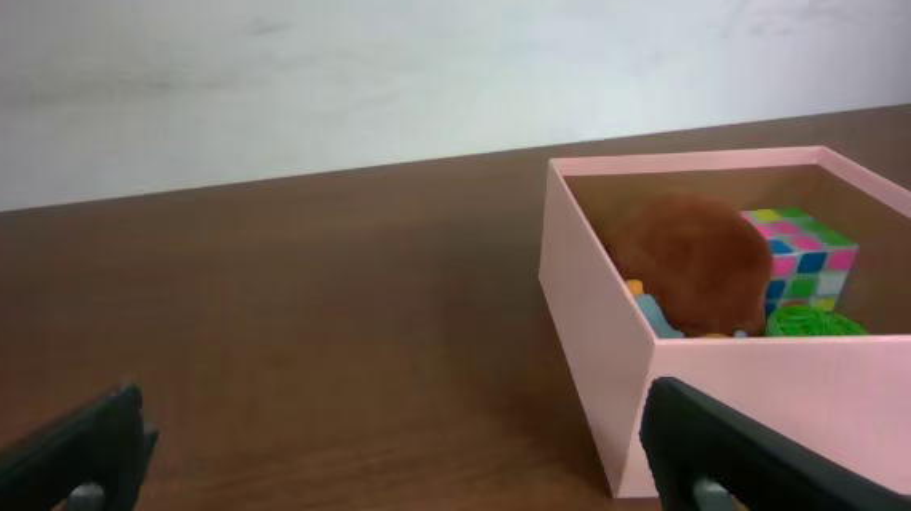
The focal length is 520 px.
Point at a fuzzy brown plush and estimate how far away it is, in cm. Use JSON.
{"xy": [684, 246], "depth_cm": 32.5}
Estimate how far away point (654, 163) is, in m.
0.359
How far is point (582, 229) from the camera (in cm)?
29.1
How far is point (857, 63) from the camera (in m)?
0.664
